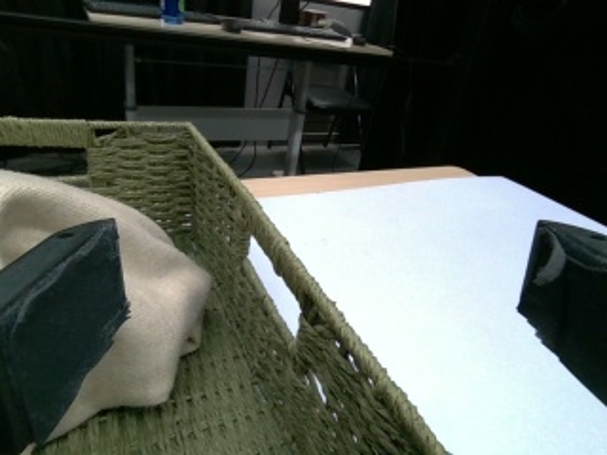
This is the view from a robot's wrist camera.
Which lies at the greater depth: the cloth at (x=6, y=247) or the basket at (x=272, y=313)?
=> basket
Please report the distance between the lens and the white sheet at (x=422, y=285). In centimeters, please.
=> 40.0
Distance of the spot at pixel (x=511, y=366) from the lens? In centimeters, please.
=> 32.3
